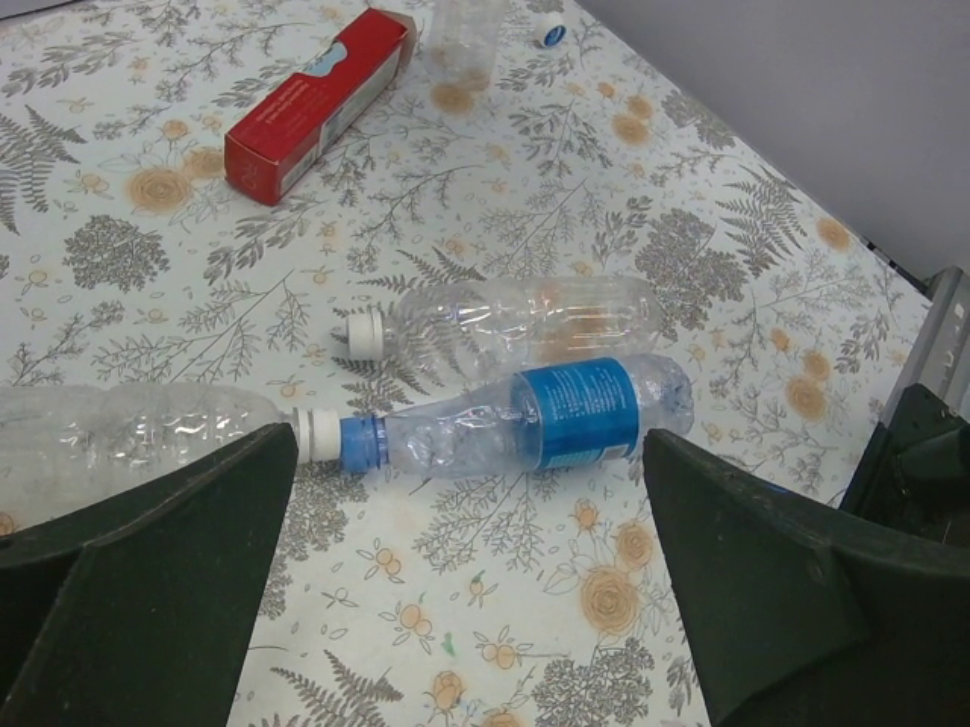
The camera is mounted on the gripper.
If you want to line up with the red box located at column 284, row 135, is it a left or a right move?
Options: left | right
left
Looking at the image, how far left or right of the fingertips is the bottle located at column 584, row 412?
Options: 6.6 centimetres to the left | 6.6 centimetres to the right
6.6 centimetres to the right
Say whether the white cap located at column 366, row 326 is less than 51 centimetres from the pincer tips.
Options: Yes | No
Yes
How far must the jaws travel forward to reach the level of the red box?
Options: 60.4 centimetres | 29.8 centimetres
29.8 centimetres
